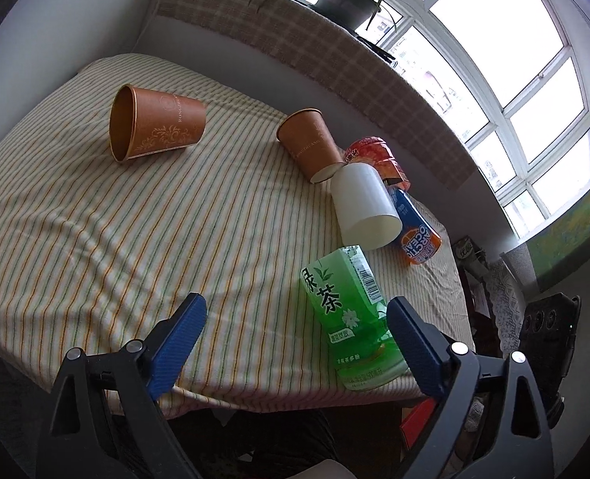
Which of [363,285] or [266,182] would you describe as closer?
[363,285]

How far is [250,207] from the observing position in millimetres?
235

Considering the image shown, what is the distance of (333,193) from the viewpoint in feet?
0.968

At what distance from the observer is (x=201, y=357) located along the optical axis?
14.1 cm

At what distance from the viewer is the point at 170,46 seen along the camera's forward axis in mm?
331

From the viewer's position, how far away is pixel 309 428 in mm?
330

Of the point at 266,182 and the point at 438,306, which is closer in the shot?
the point at 266,182

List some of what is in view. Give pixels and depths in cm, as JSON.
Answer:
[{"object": "green tea bottle", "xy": [347, 308], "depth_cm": 17.6}, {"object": "striped tablecloth", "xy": [98, 226], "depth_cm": 13.6}, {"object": "white cup", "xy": [365, 208], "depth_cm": 24.7}]

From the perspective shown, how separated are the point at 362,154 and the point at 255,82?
28.4cm

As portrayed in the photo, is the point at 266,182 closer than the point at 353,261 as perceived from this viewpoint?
No

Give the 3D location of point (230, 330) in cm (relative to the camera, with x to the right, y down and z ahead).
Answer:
(-4.7, 6.7, 16.3)

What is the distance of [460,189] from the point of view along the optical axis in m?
0.607

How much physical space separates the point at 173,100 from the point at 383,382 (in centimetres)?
29.0

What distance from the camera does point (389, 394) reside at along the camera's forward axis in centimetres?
21.2

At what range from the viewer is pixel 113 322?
116mm

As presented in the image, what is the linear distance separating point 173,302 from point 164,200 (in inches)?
3.46

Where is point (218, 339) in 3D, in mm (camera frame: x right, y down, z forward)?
(-54, 72, 155)

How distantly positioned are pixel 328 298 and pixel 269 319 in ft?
0.165
